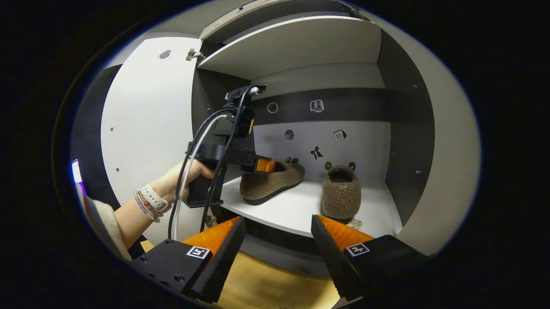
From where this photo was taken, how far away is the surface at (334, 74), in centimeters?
It's 33.6 cm away.
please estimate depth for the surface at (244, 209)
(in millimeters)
About 286 mm from the camera.
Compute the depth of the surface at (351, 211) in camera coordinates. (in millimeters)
Somewhere near 181 mm.
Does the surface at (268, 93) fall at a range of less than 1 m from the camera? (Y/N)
Y
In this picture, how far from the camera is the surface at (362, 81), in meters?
0.297 m from the camera.
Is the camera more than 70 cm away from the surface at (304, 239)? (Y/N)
N
